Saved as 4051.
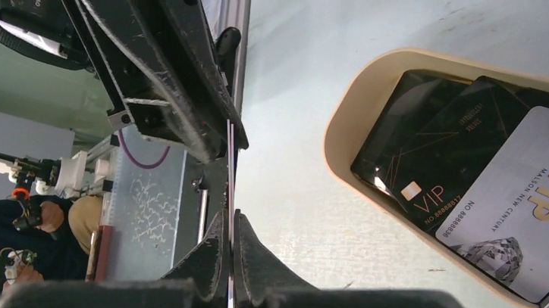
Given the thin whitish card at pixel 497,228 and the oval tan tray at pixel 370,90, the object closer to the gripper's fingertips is the thin whitish card.
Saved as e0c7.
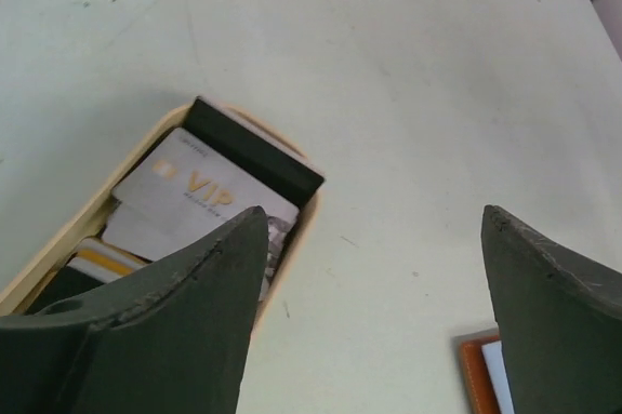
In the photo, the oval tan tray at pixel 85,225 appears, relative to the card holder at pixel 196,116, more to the left.
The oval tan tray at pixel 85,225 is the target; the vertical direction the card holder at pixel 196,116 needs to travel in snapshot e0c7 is down.
